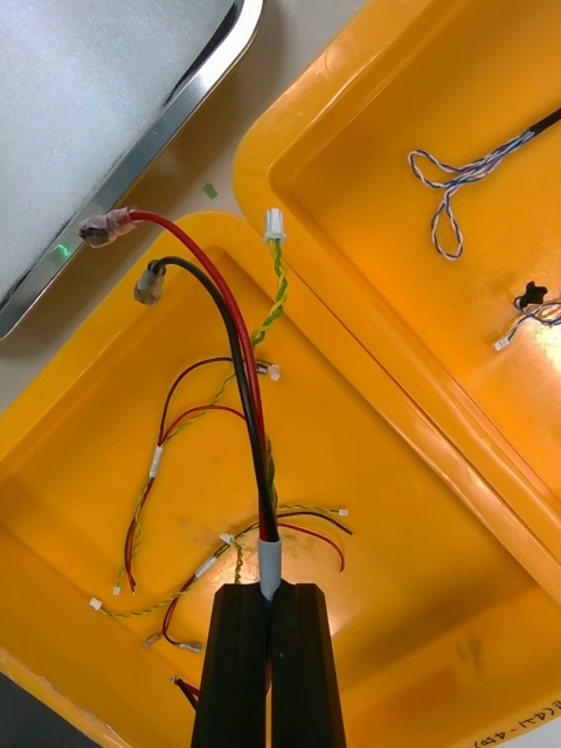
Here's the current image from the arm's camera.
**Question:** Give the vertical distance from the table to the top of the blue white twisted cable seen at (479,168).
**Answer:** about 0.017 metres

